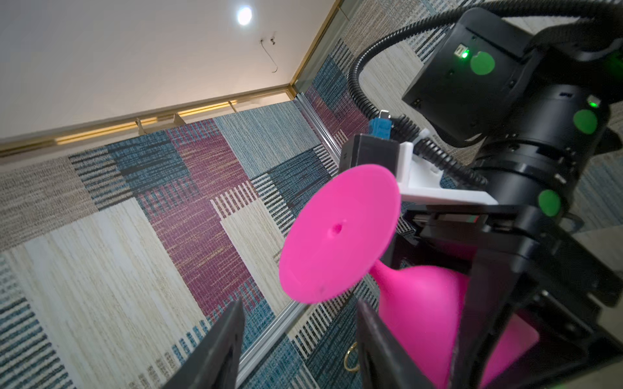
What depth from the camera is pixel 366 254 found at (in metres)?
0.085

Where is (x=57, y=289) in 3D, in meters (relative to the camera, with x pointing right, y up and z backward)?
(-0.430, -0.170, -0.387)

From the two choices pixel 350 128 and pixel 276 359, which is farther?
pixel 350 128

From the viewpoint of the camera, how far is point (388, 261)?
7.06 inches

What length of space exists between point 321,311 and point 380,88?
689 millimetres

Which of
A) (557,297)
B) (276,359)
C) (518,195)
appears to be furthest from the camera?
(276,359)

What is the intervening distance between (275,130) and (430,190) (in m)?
0.728

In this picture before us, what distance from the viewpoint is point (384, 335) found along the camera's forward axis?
70 millimetres

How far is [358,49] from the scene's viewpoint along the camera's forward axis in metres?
0.722

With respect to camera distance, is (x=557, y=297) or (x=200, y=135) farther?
(x=200, y=135)

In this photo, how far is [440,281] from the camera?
0.407 feet

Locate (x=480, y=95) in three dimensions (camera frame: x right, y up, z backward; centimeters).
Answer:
(12.8, 6.1, -15.3)

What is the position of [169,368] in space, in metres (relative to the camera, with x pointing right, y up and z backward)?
(-0.254, -0.331, -0.428)

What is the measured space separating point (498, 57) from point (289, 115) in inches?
30.75

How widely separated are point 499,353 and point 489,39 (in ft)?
0.613

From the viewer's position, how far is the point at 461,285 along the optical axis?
4.79 inches

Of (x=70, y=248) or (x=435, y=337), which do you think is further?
(x=70, y=248)

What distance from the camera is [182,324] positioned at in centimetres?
46.2

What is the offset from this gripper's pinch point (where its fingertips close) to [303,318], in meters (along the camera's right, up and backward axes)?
(0.012, -0.288, -0.513)

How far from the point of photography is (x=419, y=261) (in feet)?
0.574

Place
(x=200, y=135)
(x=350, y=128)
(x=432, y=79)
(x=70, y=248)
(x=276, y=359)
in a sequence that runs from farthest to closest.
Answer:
1. (x=350, y=128)
2. (x=200, y=135)
3. (x=276, y=359)
4. (x=70, y=248)
5. (x=432, y=79)

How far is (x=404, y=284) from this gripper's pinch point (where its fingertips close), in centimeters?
6.6

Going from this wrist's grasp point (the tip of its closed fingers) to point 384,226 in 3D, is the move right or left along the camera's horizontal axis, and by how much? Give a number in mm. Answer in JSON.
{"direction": "right", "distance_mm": 34}

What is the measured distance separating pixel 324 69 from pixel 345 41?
117 millimetres

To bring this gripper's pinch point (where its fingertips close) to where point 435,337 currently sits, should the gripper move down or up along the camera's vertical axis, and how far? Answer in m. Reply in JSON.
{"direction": "down", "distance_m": 0.022}

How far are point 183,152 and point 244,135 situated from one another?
0.199 metres

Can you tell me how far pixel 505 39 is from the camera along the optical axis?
0.506 feet
